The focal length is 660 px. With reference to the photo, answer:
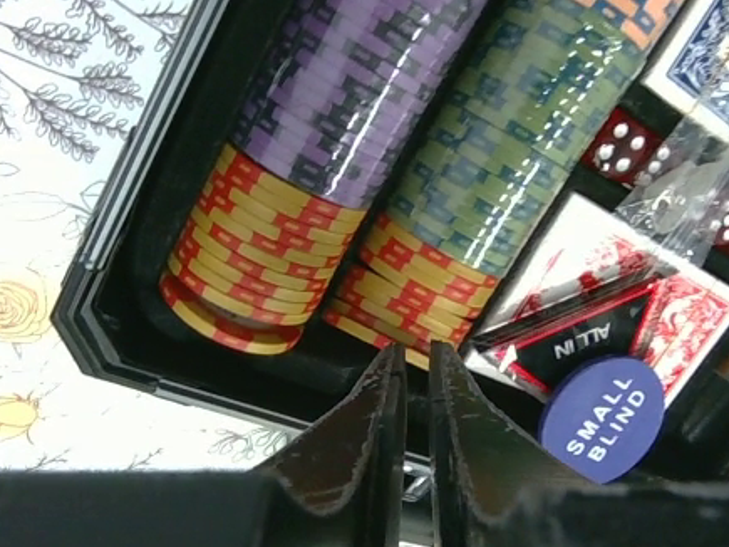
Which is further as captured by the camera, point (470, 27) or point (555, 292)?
point (555, 292)

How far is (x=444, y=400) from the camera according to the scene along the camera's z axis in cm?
10.6

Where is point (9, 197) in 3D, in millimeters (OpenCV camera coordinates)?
(-95, -20, 184)

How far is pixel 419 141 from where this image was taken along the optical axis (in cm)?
17.2

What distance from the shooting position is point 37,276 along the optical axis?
0.195 meters

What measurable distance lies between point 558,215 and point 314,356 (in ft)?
0.273

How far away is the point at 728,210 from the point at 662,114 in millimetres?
45

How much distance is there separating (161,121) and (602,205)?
130 mm

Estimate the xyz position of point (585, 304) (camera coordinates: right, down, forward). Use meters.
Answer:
(0.070, 0.010, 0.202)

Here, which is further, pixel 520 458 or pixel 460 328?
pixel 460 328

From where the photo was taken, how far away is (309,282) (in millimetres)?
163

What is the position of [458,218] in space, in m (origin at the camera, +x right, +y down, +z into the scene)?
(0.024, -0.014, 0.165)

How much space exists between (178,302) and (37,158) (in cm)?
6.0

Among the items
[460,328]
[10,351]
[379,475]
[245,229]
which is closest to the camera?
[379,475]

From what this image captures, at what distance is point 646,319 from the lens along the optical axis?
0.681ft

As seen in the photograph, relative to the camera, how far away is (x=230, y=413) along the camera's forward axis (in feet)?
0.549

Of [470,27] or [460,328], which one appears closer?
[470,27]

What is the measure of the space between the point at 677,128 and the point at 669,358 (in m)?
0.086

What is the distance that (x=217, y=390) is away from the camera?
0.165 metres

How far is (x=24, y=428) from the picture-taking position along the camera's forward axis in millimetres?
214

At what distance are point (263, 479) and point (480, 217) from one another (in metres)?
0.135

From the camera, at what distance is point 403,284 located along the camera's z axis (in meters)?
0.171

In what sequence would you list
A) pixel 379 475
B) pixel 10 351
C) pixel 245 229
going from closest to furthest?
pixel 379 475 → pixel 245 229 → pixel 10 351
